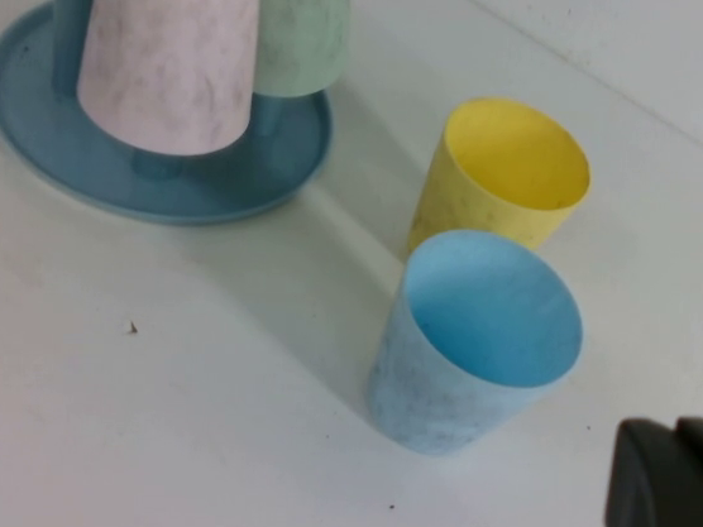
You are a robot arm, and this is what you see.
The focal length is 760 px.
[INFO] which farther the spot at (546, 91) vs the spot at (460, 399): the spot at (546, 91)
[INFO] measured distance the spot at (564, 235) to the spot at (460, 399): 0.208 m
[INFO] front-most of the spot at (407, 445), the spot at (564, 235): the spot at (407, 445)
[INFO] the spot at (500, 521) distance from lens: 0.340 m
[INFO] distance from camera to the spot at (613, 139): 0.540 m
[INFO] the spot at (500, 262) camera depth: 0.329 m
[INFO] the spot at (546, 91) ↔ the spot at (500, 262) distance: 0.269 m
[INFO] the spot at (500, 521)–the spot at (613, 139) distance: 0.308 m
